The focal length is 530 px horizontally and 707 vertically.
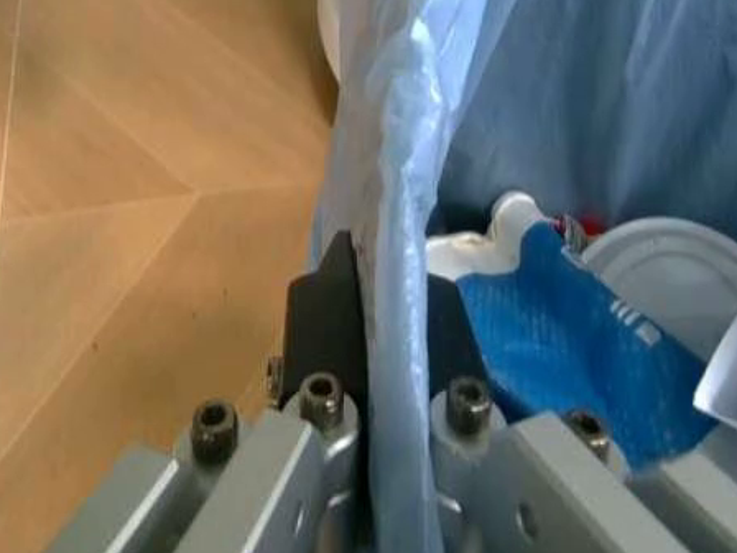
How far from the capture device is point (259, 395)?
0.469 m

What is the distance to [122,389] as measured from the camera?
0.456 meters

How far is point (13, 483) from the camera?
0.412m

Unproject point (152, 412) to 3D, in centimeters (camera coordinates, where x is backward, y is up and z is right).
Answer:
(-45.3, -8.9, -18.9)

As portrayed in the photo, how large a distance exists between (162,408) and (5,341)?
0.499 ft

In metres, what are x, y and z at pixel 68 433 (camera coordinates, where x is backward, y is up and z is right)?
(-0.434, -0.101, -0.256)

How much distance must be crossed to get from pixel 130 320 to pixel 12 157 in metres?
0.199

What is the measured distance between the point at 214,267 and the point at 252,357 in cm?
8.2

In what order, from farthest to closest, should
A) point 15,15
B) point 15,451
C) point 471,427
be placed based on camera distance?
point 15,15 → point 15,451 → point 471,427

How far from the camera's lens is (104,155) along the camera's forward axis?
541 millimetres

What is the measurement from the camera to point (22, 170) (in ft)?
1.701

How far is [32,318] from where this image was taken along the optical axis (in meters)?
0.465

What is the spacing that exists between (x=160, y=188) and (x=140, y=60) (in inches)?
5.57

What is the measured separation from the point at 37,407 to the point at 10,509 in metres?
0.064

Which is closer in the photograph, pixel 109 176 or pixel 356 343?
pixel 356 343

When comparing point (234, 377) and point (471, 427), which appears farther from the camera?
point (234, 377)

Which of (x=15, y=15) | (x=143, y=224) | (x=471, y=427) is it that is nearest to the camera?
(x=471, y=427)

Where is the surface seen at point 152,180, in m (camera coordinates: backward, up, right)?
(-0.539, 0.076, -0.227)

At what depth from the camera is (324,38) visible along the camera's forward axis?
56.5 centimetres

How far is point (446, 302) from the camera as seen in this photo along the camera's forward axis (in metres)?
0.117

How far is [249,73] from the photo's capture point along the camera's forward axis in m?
0.612

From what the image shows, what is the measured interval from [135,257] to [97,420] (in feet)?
0.408

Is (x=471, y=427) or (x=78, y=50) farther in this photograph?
(x=78, y=50)
